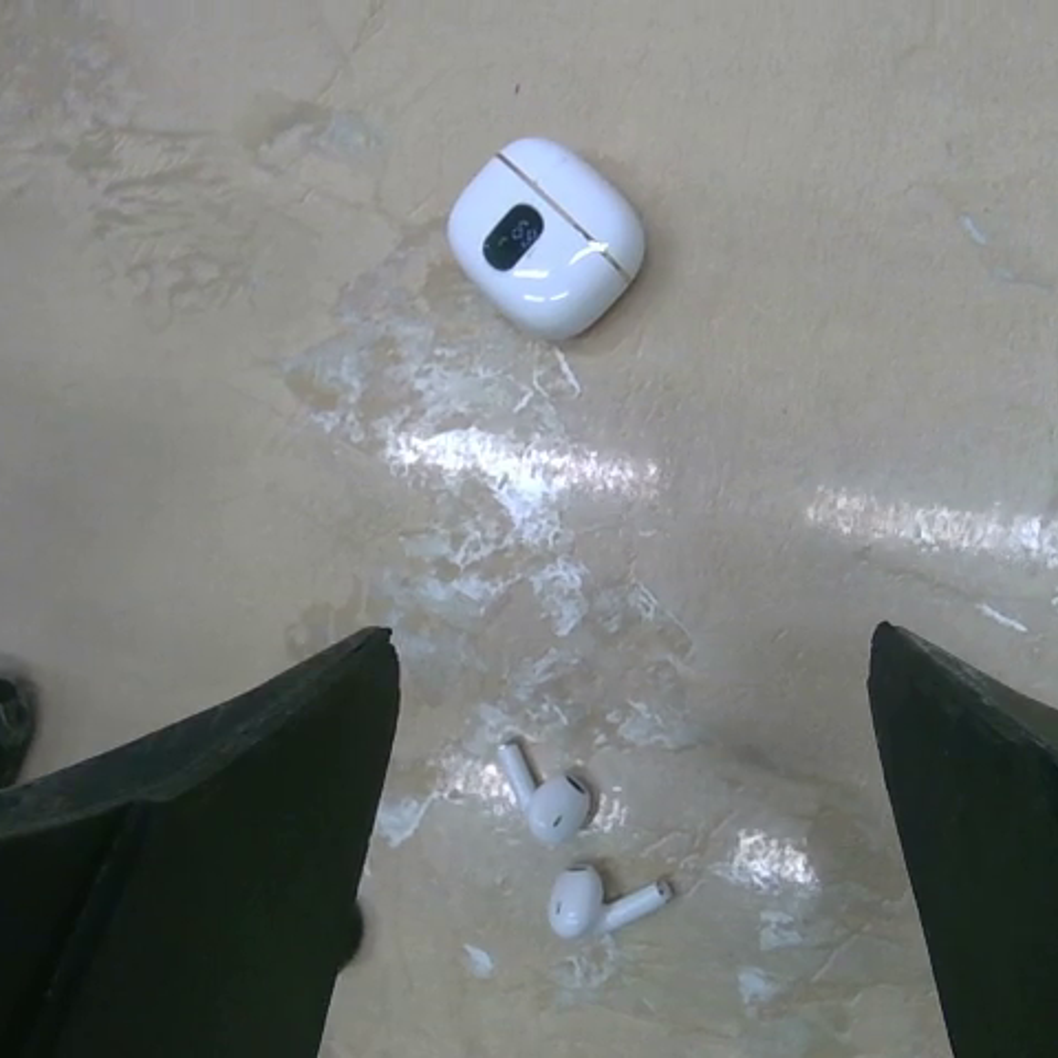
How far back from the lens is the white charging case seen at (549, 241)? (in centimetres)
About 22.7 cm
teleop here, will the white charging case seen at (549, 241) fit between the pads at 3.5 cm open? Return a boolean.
False
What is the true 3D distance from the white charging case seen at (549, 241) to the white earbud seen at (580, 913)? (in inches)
About 6.9 in
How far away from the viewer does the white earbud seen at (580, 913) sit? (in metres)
About 0.225 m
